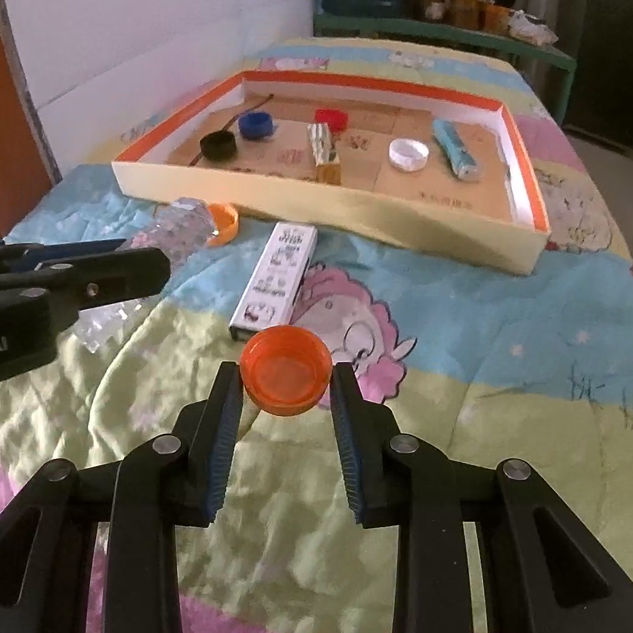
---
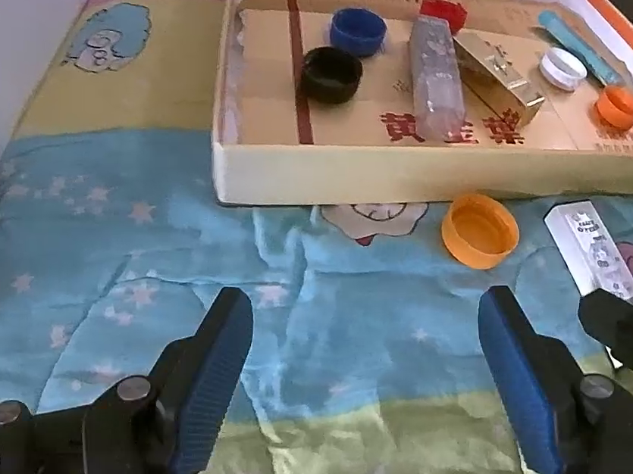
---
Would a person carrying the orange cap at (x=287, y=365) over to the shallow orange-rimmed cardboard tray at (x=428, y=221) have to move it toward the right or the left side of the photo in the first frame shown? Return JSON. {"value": "right"}
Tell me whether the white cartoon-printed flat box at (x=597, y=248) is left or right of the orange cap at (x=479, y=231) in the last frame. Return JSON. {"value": "right"}
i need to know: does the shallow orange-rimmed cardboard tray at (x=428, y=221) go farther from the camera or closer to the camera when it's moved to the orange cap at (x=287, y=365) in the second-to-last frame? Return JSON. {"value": "closer"}
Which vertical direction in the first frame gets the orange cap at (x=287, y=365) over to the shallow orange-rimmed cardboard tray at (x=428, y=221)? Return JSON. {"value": "up"}
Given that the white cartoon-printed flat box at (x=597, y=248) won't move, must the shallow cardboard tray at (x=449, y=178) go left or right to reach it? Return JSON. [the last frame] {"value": "right"}
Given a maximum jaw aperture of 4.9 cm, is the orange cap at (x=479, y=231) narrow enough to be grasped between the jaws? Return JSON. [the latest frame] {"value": true}
